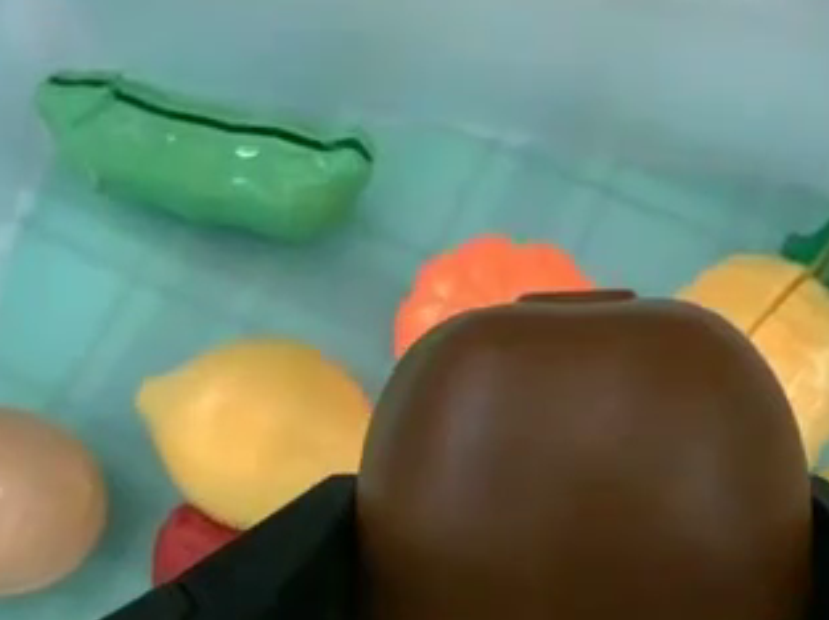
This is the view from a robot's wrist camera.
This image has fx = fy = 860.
Input: With the gripper opened to 1.5 cm, will the green pod fit between the fingers?
Output: No
Input: I'd like the real length of the green pod, please. In centimetres, please. Digits only.
Output: 8.5
Input: Measure the straight-line distance from the green pod near (244,173) to the tupperware near (639,112). In centimetres, please. Digits only.
Output: 10.4
Input: the depth at the tupperware? In centimetres, please. Digits only.
Output: 23.0
